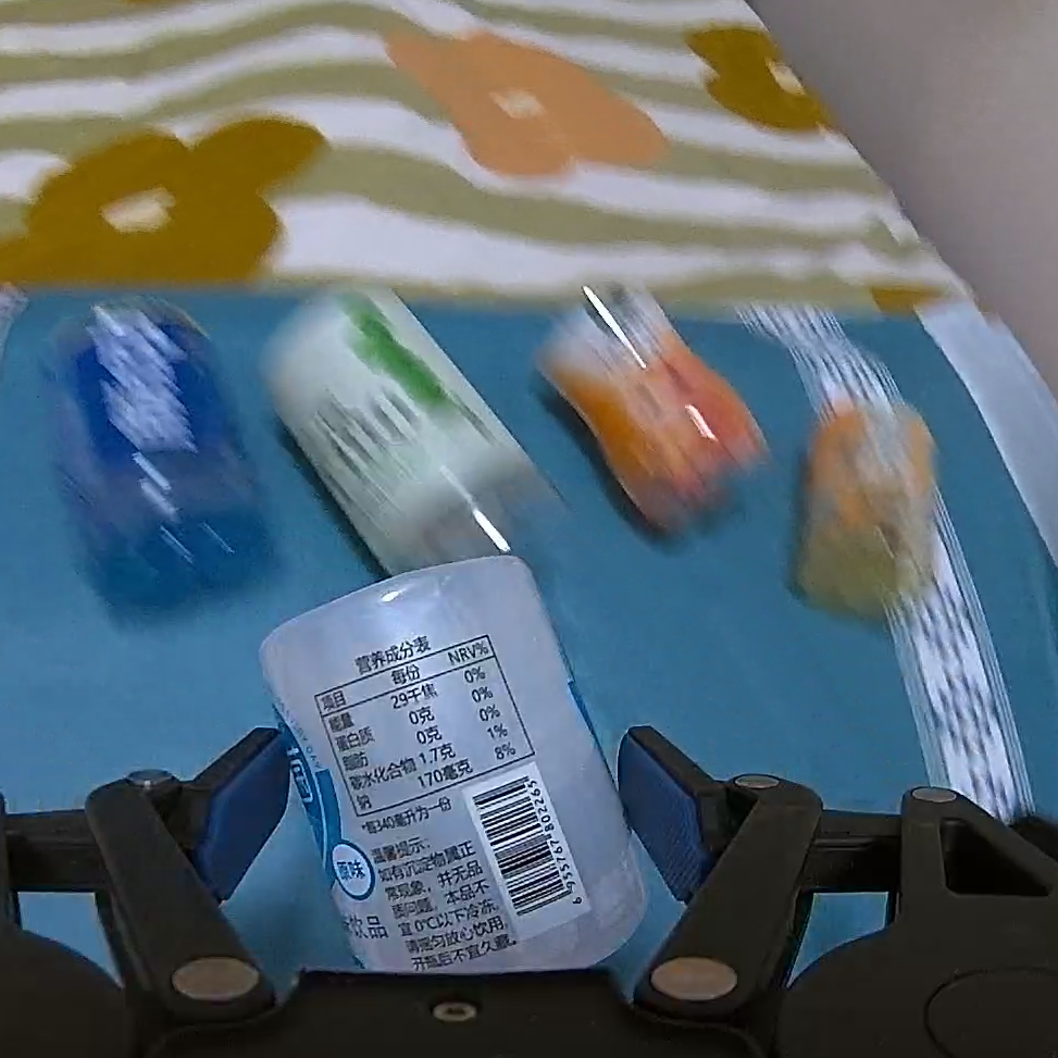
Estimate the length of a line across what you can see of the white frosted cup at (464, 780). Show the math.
Physical size ≈ 4.9 cm
Edges: (313, 830), (593, 738)
Size in pixels = sqrt((593 - 313)^2 + (830 - 738)^2) = 295 px
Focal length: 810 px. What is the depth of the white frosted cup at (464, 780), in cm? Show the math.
Depth = focal length * physical size / size in pixels = 810 * 4.9 / 295 = 13.5 cm
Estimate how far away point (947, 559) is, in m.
0.355
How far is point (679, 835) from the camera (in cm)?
11.5
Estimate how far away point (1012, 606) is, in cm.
35.1
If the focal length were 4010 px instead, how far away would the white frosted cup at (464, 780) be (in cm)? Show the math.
Depth = focal length * physical size / size in pixels = 4010 * 4.9 / 295 = 66.6 cm
